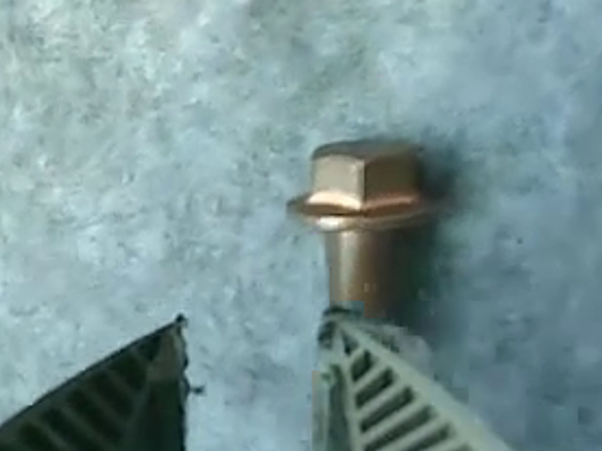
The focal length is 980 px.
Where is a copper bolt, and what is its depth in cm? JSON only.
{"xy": [367, 197], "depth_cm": 12.8}
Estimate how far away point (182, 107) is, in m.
0.15
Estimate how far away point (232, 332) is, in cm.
15.1
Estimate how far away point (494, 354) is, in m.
0.14
